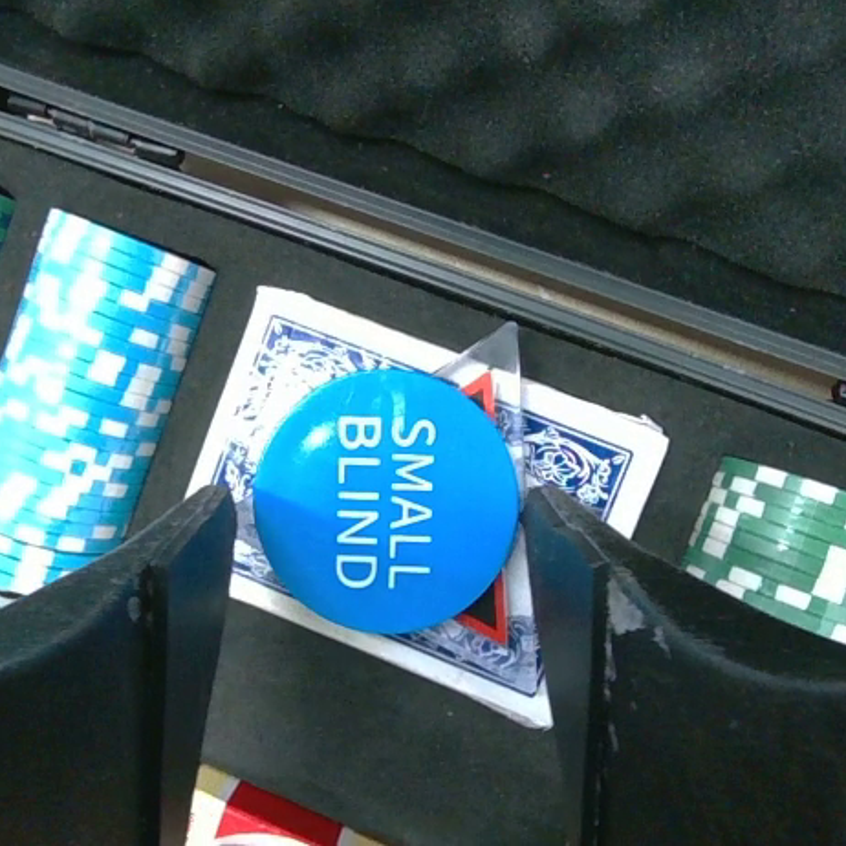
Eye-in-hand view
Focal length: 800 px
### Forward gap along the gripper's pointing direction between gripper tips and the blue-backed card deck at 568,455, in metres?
0.012 m

